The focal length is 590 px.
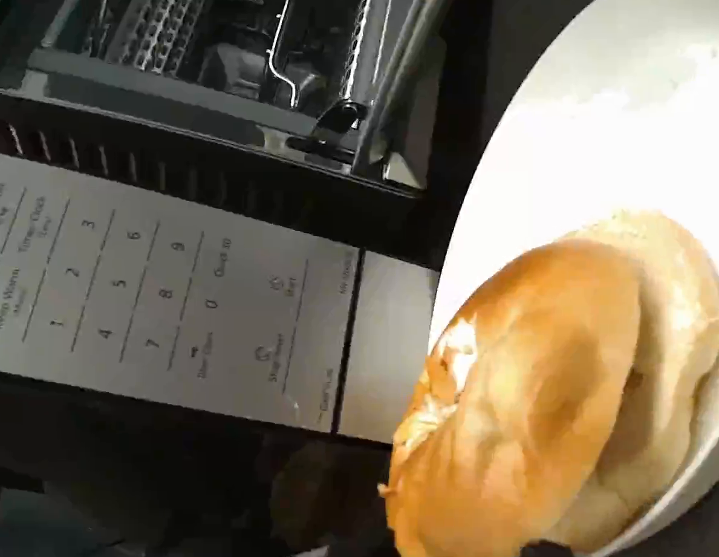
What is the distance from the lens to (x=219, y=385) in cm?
22.9

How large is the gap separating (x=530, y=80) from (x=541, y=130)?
1.9 centimetres

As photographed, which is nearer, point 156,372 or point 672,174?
point 672,174

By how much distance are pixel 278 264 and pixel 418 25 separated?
10.6 centimetres

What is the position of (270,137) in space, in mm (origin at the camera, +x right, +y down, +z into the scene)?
(-43, -67, 295)

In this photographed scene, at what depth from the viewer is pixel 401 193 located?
0.300 meters

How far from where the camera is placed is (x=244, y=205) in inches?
12.96

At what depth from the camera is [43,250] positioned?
0.756 ft

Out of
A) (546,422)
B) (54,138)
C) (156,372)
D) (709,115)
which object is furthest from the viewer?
(54,138)

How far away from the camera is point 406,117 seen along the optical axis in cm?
29.3

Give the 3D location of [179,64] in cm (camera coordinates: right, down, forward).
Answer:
(-16.0, -19.2, 55.6)

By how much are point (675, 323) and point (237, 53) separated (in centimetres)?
64.0

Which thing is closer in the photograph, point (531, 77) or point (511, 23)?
point (531, 77)

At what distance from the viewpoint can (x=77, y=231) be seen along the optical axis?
23.7 cm

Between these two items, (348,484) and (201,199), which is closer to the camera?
(348,484)

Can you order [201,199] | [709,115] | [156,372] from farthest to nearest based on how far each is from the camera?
[201,199]
[156,372]
[709,115]

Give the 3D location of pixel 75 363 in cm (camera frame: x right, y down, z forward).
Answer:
(-10.4, 2.9, 21.8)

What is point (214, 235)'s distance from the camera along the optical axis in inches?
9.89

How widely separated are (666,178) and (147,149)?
0.773 ft

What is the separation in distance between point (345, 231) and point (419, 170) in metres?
0.061

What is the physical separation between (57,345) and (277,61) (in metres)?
0.178

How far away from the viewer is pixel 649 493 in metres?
0.115

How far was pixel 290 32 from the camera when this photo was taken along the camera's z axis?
326 millimetres
